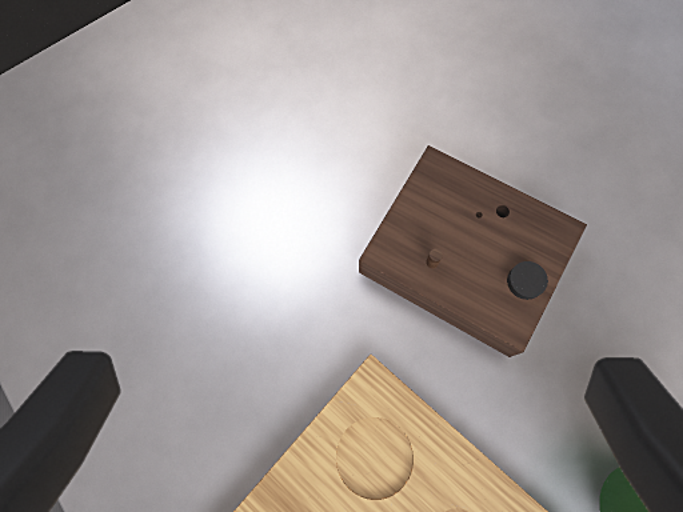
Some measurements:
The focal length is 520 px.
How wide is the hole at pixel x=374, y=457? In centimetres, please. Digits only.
5.5

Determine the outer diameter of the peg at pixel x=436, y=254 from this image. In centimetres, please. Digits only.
0.9

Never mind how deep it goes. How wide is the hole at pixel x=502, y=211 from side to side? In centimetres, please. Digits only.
1.0

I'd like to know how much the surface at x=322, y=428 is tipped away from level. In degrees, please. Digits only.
0

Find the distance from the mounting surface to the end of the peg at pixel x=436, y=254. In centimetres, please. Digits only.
2.0

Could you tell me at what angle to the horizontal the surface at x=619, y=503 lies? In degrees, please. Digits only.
83

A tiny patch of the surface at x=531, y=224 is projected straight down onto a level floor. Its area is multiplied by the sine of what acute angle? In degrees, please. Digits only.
90

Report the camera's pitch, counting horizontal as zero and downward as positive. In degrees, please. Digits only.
74

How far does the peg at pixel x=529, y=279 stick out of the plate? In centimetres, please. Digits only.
0.9

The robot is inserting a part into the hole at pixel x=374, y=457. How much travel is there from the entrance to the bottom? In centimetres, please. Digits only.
0.5

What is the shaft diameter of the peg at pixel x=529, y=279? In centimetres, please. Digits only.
2.7

